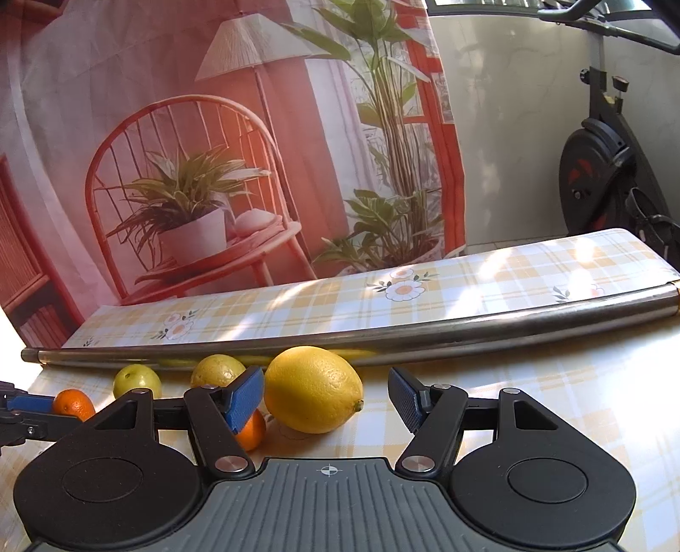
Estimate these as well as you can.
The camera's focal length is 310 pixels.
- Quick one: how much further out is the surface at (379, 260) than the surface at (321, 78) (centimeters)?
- 24.8 centimeters
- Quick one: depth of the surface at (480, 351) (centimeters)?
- 19.8 centimeters
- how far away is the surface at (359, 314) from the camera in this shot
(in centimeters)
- 29.1 centimeters
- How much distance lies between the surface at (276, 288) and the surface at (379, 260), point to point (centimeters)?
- 46.0 centimeters
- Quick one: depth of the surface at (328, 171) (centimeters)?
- 65.4 centimeters
